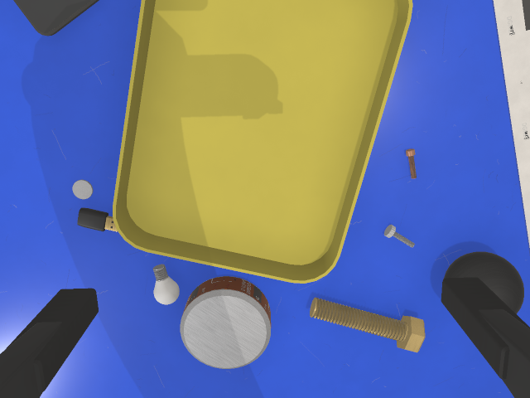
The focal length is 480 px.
Please estimate how far the plug lies ahead of the gripper tips along its pointing axis. 11.7 in
Please estimate how far the can lies ahead of the gripper tips along its pointing axis. 10.8 in
Please estimate how far the bulb lies ahead of the gripper tips along its pointing axis. 11.4 in
Please estimate how far the coin lies ahead of the gripper tips along its pointing axis. 12.0 in
Please estimate how far the spot at pixel (180, 156) lies ahead of the gripper tips along its pointing axis. 11.9 in
Please estimate how far the bolt at (396, 235) lies ahead of the gripper tips along its pointing axis. 11.7 in
